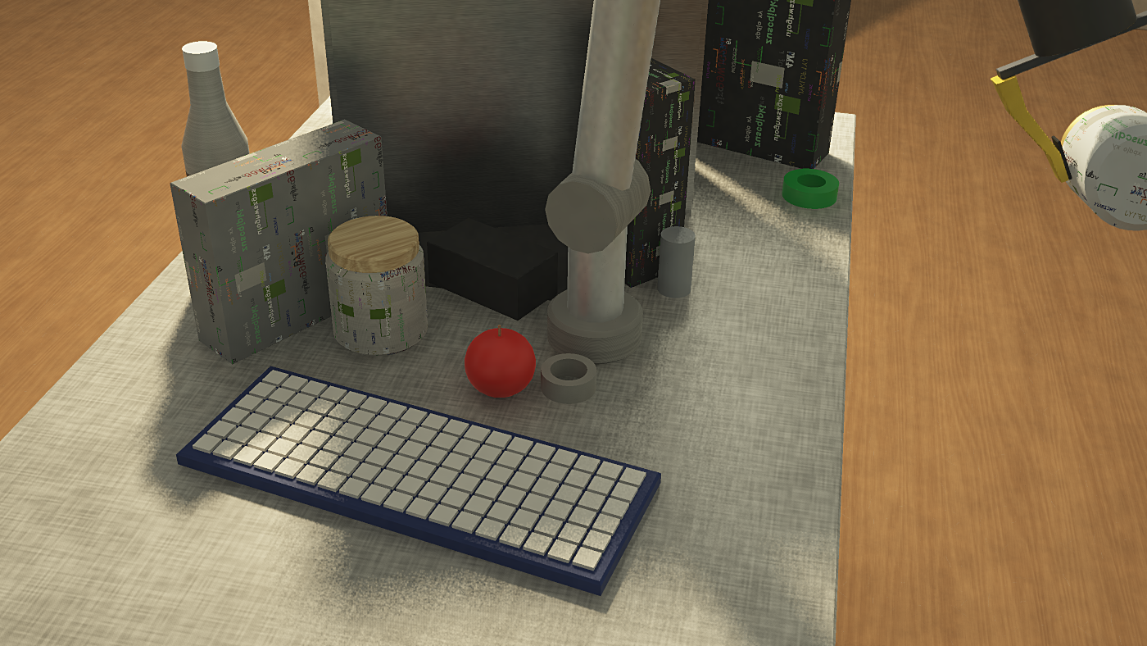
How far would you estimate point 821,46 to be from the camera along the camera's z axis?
52.65 inches

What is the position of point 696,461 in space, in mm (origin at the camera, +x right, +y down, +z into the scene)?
(99, 111, 979)

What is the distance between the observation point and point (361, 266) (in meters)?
1.038

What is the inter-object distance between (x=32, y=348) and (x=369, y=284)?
1.498 metres

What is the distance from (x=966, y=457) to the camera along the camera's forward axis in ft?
6.766

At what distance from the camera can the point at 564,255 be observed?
4.089ft

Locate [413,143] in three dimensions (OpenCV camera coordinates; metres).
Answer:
(-0.161, -0.180, 1.225)

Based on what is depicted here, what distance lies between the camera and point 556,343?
1091 mm

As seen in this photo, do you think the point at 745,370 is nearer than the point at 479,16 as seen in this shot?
Yes

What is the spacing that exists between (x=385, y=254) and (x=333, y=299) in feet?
0.233

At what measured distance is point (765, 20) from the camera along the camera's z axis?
1.357 meters

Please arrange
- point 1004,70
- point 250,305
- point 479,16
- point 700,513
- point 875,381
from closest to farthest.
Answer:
point 1004,70
point 700,513
point 250,305
point 479,16
point 875,381

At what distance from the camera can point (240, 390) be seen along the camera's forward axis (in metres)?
1.047

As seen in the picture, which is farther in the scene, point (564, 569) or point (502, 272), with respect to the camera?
point (502, 272)

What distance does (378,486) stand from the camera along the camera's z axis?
92.1cm

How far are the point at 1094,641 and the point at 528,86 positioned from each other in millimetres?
1162

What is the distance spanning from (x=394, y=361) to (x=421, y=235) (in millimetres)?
228
